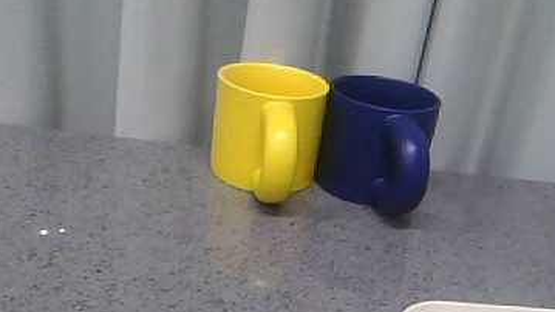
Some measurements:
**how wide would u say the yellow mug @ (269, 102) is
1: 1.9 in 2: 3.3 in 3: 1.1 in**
2: 3.3 in

